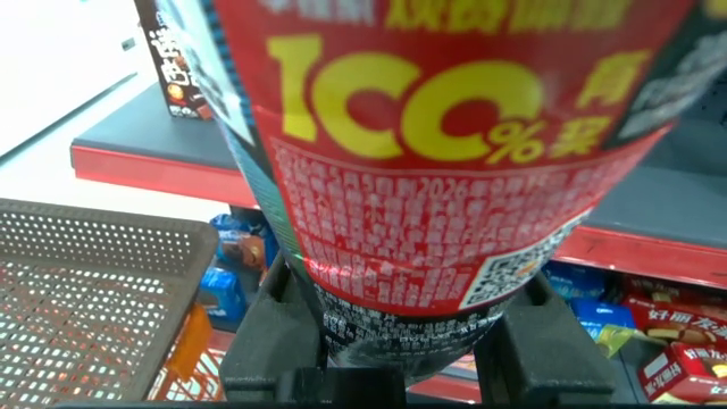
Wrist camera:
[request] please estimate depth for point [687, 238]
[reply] about 15 inches
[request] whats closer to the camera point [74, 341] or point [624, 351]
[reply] point [74, 341]
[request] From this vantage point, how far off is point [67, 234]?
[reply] about 17 inches
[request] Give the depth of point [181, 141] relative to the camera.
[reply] about 17 inches
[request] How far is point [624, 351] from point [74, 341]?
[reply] about 34 inches
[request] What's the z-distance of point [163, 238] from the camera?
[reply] about 16 inches
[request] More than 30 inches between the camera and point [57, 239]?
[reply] nope
